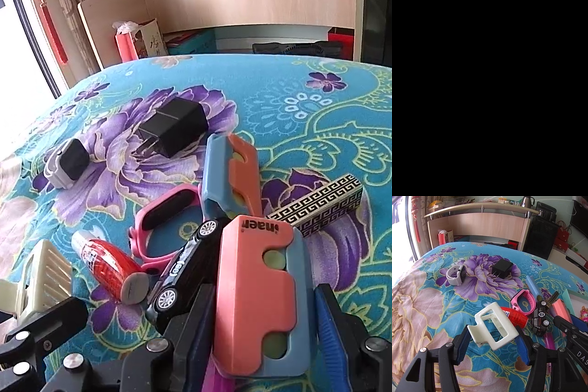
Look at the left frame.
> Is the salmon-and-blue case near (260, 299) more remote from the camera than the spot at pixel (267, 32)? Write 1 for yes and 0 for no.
0
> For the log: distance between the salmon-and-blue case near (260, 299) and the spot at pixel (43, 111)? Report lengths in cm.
51.0 centimetres or so.
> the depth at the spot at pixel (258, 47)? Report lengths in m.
It's roughly 1.147 metres from the lens.
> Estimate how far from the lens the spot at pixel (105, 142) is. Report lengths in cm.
Around 29.6 centimetres.
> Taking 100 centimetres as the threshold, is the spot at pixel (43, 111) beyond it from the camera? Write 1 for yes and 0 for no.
0
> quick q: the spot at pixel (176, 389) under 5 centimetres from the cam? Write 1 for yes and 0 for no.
0
